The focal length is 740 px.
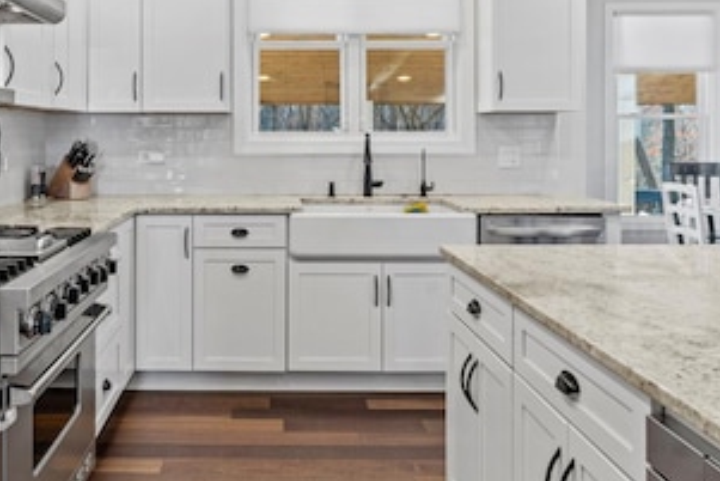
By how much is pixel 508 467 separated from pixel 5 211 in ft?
8.14

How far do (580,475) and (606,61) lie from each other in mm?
5859

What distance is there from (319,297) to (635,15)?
4.68 metres

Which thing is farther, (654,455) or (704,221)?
(704,221)

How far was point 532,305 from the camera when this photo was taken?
65.7 inches

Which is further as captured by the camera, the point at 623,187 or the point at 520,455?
the point at 623,187

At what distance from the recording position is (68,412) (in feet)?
7.37

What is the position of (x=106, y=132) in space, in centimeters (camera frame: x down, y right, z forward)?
(-61, -146, 404)

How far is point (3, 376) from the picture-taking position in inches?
67.1

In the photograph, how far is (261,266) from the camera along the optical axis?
143 inches

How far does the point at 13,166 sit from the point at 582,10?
310cm

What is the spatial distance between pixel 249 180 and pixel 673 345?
10.2 feet

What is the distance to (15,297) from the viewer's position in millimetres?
1670

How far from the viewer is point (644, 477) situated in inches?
50.7

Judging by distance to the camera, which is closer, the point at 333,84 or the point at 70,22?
the point at 70,22

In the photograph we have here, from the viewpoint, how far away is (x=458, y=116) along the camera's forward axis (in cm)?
435

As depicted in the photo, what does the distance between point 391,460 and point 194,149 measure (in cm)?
202

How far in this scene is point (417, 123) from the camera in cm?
441

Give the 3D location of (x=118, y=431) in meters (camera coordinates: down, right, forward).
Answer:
(0.81, -1.05, 3.19)

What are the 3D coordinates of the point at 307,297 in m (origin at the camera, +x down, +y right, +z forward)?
(0.27, -0.27, 3.66)

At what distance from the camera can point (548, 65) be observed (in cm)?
403

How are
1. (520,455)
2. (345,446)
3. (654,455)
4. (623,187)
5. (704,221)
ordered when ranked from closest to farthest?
(654,455) → (520,455) → (345,446) → (704,221) → (623,187)

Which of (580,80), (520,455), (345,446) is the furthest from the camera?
(580,80)
